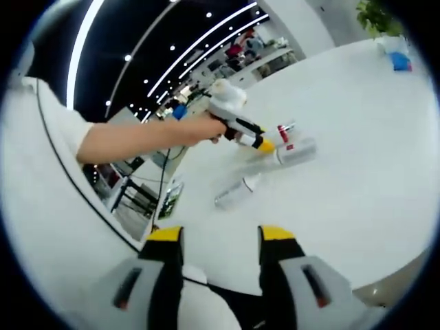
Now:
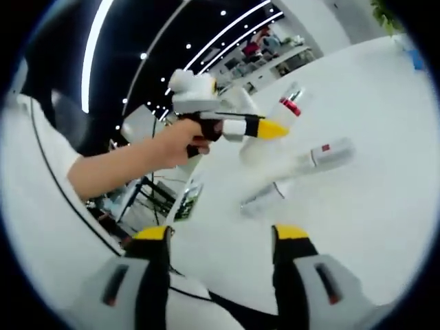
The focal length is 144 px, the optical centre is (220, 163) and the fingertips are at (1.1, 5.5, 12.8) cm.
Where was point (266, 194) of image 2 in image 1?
[237, 189]
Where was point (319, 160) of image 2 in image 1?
[284, 158]
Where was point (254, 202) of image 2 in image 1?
[227, 197]
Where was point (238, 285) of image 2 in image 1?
[217, 271]
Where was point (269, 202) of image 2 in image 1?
[239, 196]
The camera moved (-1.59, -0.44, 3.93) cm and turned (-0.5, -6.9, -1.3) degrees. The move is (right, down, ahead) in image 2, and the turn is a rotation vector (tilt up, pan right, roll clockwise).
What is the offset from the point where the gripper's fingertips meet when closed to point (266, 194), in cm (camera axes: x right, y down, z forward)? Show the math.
In image 1: (237, 189)
Lens distortion: too large to triangulate
Depth by eye ≈ 24.5 cm
Right of the camera ≈ 8.1 cm
Down from the camera ≈ 5.6 cm
Offset = (right, down, depth) - fingertips = (8.1, 5.6, 24.5) - (1.1, 5.5, 12.8) = (7.0, 0.1, 11.7) cm
Between the fingers? no
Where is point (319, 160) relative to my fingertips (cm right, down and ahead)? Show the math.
In image 1: (284, 158)
Lens distortion: too large to triangulate
Depth by eye ≈ 20.7 cm
Right of the camera ≈ 17.0 cm
Down from the camera ≈ -0.6 cm
Offset = (right, down, depth) - fingertips = (17.0, -0.6, 20.7) - (1.1, 5.5, 12.8) = (15.9, -6.1, 7.9) cm
Between the fingers? no
